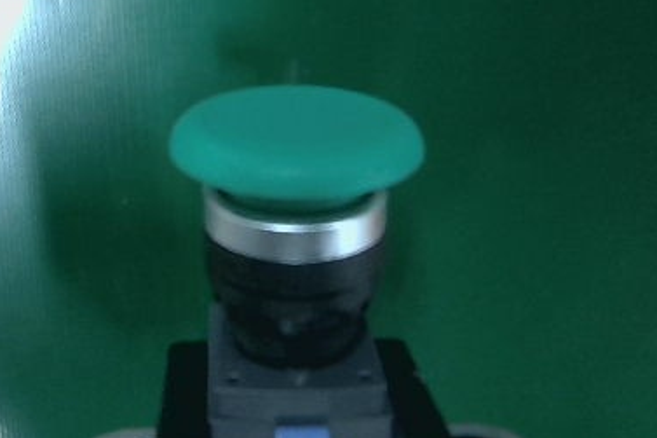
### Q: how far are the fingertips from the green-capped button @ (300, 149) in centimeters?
5.9cm

